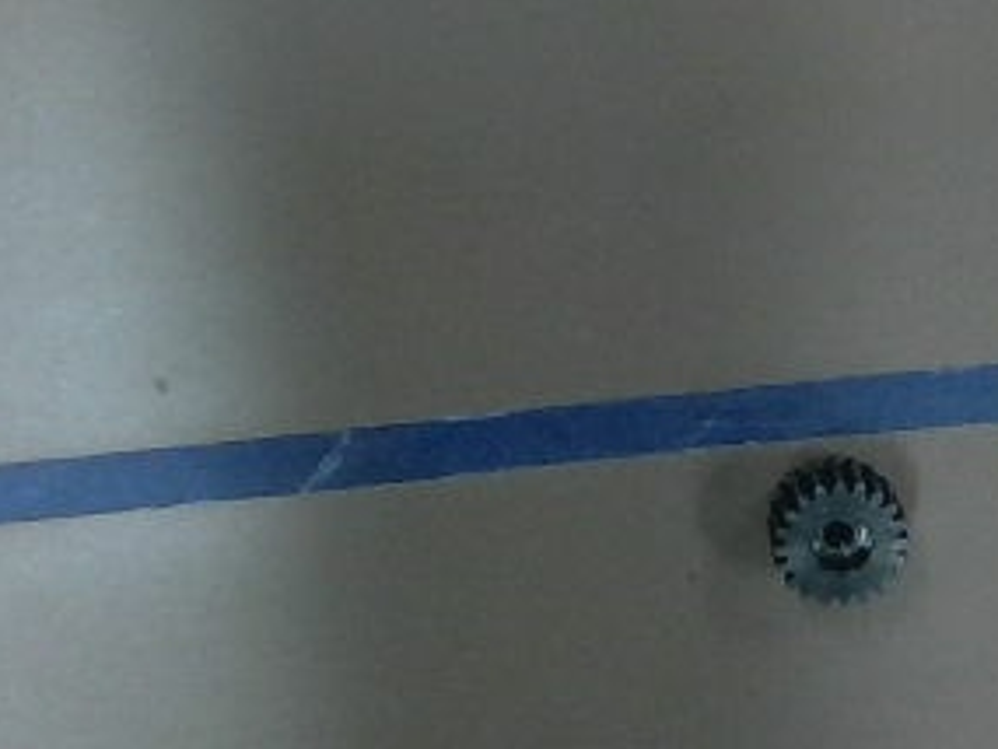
Query: the small black toothed bearing gear at x=835, y=512, width
Report lengths in centimeters. Tell me briefly.
Result: It measures about 2.1 cm.
Query: Find the distance between the small black toothed bearing gear at x=835, y=512 and the camera. Report lengths in centimeters. Tell me briefly.
Result: Approximately 25.4 cm.
